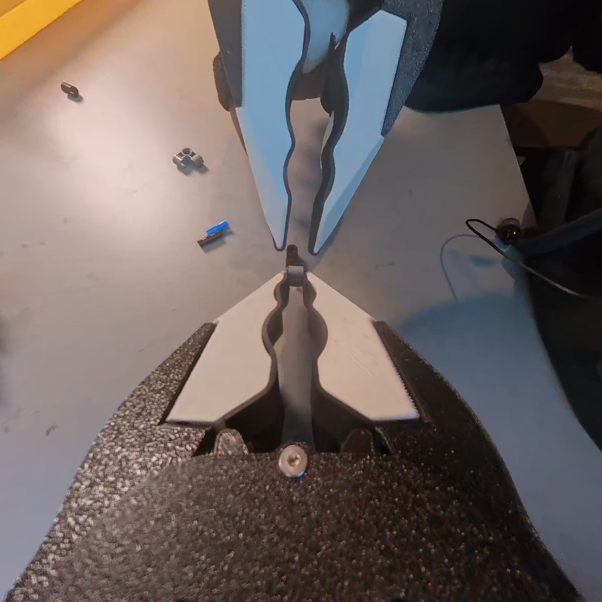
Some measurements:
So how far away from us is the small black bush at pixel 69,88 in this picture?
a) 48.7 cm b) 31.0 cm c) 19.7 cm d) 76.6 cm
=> c
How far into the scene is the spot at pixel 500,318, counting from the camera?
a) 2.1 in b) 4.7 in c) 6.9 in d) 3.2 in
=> c
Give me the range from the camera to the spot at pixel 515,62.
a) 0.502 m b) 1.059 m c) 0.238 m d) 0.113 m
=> c
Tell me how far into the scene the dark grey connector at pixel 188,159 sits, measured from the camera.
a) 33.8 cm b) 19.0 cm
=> b
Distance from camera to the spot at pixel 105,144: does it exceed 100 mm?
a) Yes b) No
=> a
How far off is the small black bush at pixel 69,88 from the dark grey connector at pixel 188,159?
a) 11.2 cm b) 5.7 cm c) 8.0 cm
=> a
